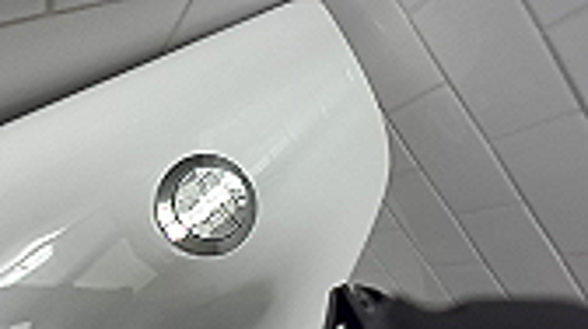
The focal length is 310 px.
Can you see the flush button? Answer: Yep
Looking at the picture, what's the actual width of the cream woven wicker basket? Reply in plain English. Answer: I can't see the cream woven wicker basket here.
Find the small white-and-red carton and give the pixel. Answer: I can't tell, because I don't see any small white-and-red carton.
